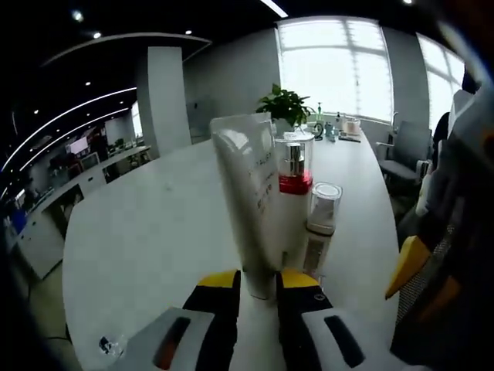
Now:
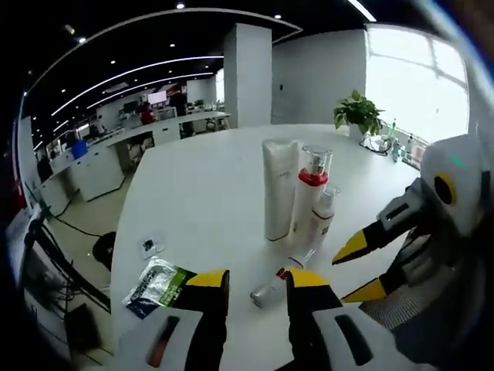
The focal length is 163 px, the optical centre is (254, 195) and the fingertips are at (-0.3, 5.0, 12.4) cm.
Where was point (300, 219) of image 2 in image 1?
[291, 244]
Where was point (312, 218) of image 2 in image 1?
[309, 239]
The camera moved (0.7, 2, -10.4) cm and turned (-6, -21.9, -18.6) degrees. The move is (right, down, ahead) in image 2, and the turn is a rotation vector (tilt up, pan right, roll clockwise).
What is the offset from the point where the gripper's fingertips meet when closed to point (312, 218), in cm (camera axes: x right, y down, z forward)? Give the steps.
In image 1: (309, 239)
Lens distortion: small
Corrected for the turn = (309, 239) rotated by (6, 21.9, 18.6) degrees = (369, 258)
Disparity in x = 369 - 312 = 57 px
Pixels from centre = 369 - 254 = 115 px
Depth = (focal length · move right - pixels from centre · move ahead) / disparity = (163 · 0.7 - 115 · (-10.4)) / 57 = (114.1 - (-1196)) / 57 = 1310.1 / 57 = 23.0 cm
Right of the camera ≈ 8.5 cm
Down from the camera ≈ 3.4 cm
Offset = (right, down, depth) - fingertips = (8.5, 3.4, 23.0) - (-0.3, 5.0, 12.4) = (8.8, -1.6, 10.6) cm
Is that point where the fingertips would close? no
